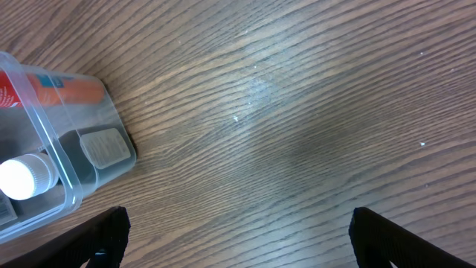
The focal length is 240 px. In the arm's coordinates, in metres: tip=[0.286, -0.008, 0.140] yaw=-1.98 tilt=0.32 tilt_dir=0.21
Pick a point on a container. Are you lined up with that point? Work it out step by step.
Container: pixel (60, 122)
Where the gripper would land: (264, 142)
Error right in the picture ≈ -0.158 m
Error up in the picture ≈ 0.026 m
Picture right, in the arm's axes = (cos(yaw), sin(yaw)) = (cos(-1.98), sin(-1.98)) = (-0.398, -0.917)
Picture up, in the arm's axes = (-sin(yaw), cos(yaw)) = (0.917, -0.398)
Move = error right * picture right + error up * picture up = -0.158 * (-0.398, -0.917) + 0.026 * (0.917, -0.398) = (0.087, 0.135) m
Target = tip + move = (0.286, -0.008) + (0.087, 0.135) = (0.373, 0.127) m
Length of the move = sqrt(0.087^2 + 0.135^2) = 0.161 m
Lined up (within 0.02 m)? 0.161 >= 0.02, so no
